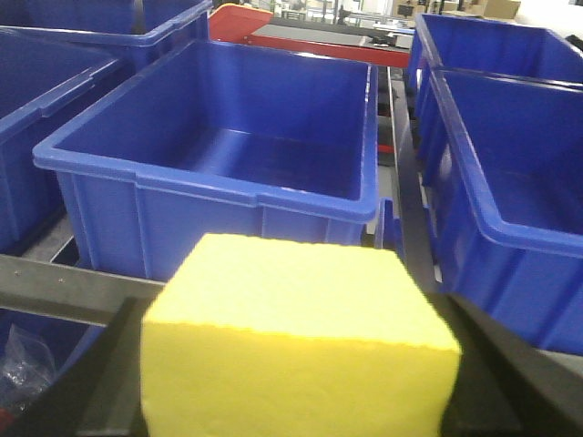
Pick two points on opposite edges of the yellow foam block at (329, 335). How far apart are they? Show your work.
Real span: about 5.4 cm
Edge pixels: (142, 335), (452, 335)
Apparent span = 452 - 142 = 310 px
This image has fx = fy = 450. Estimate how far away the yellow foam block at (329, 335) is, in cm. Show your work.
Distance = focal length * real span / apparent span = 450 * 5.4 / 310 = 7.8 cm
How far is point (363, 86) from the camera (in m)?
0.828
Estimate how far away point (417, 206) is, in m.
0.778
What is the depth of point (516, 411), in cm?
7.5
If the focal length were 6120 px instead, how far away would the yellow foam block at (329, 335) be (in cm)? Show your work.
Distance = focal length * real span / apparent span = 6120 * 5.4 / 310 = 106.6 cm
